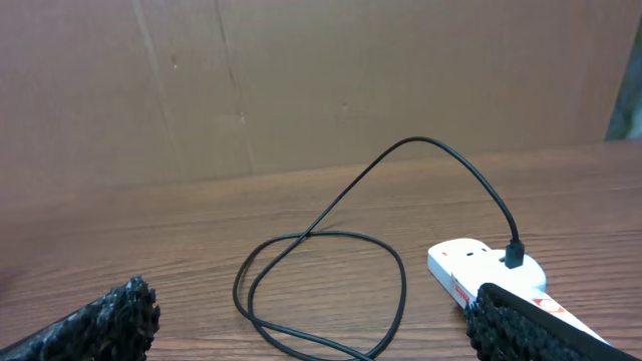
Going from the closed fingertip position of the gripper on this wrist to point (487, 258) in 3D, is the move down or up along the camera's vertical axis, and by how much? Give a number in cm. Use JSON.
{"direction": "down", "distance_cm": 3.3}

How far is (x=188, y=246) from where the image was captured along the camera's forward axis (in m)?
0.453

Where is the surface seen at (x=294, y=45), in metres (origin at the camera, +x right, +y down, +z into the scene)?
(-0.040, -0.226, 0.550)

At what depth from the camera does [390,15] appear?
20.54 inches

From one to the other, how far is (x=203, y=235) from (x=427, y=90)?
0.441 metres

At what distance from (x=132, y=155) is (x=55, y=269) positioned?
27.0cm

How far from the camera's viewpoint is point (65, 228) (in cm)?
54.7

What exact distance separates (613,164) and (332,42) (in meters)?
0.487

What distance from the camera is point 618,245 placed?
1.144ft

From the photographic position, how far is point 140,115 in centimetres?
61.5

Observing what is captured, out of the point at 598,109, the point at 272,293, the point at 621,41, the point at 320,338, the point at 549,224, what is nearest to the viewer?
the point at 320,338

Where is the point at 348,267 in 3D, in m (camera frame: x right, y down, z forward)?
(0.035, 0.101, 0.374)

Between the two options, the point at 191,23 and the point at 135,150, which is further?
the point at 135,150

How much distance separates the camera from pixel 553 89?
55.6 cm

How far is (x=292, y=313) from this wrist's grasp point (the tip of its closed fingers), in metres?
0.250

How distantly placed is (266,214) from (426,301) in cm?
27.5

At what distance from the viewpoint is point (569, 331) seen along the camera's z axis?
65 mm

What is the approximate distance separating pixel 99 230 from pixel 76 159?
23.0 centimetres

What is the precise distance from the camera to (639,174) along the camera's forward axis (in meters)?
0.469

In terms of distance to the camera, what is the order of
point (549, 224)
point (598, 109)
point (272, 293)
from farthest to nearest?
point (598, 109), point (549, 224), point (272, 293)

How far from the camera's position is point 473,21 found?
20.40 inches

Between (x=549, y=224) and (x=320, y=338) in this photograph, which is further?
(x=549, y=224)

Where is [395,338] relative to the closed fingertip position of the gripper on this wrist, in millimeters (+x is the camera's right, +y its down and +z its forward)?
(68, 105, 188)

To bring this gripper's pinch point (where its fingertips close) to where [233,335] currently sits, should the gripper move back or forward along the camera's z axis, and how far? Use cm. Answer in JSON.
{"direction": "forward", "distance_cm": 21.4}

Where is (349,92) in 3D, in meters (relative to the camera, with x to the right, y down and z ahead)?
(0.056, -0.154, 0.578)

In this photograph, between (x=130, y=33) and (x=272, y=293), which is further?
(x=130, y=33)

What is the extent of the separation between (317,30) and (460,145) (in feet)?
1.094
